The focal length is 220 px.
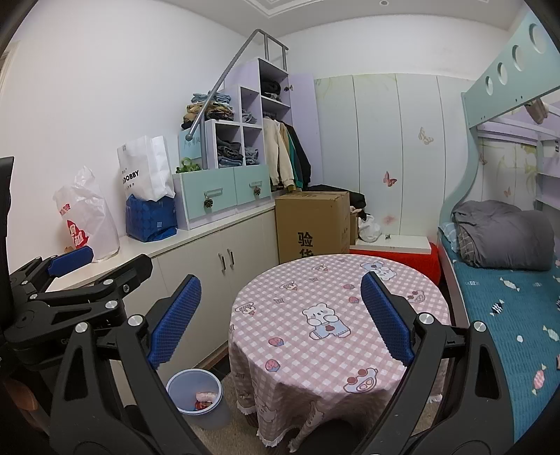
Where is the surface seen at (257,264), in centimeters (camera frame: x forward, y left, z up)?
(138.9, 15.7, -32.0)

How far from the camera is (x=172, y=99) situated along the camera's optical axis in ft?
3.977

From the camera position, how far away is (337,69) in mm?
1690

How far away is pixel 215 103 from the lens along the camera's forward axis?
3.892 ft

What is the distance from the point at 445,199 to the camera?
148.0 centimetres

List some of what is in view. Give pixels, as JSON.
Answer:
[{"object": "bin", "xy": [194, 397]}]

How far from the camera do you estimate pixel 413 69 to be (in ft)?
4.377

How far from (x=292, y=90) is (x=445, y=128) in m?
1.491

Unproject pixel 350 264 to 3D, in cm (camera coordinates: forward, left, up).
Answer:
(71.3, -24.2, -17.0)

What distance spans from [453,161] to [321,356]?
74.39 inches

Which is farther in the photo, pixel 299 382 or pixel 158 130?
pixel 158 130

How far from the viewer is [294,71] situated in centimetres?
189.4

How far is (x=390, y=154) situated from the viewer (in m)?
1.665

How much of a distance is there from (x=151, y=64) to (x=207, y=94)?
1.810 ft

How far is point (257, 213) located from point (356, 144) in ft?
3.680

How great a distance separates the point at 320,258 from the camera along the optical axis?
0.779 m

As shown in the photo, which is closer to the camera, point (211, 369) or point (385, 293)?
point (385, 293)

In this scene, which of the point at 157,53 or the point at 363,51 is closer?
the point at 157,53
